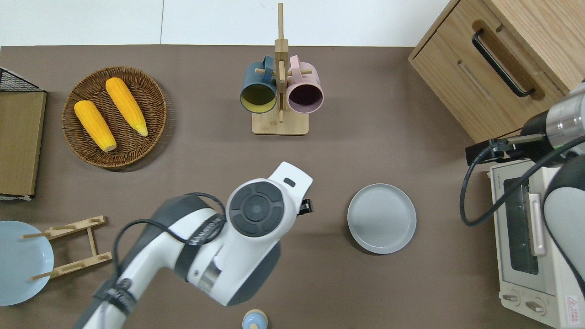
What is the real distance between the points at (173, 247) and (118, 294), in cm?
7.7
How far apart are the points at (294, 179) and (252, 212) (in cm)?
16.7
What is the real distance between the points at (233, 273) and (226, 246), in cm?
3.6
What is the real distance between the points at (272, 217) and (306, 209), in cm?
24.8
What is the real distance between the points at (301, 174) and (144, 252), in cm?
26.5
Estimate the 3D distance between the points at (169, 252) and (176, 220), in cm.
4.1
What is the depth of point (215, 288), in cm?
40.5
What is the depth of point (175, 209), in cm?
42.4
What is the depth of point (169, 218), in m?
0.42
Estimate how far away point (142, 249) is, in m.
0.40
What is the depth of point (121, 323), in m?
0.38
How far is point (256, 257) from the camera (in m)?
0.40
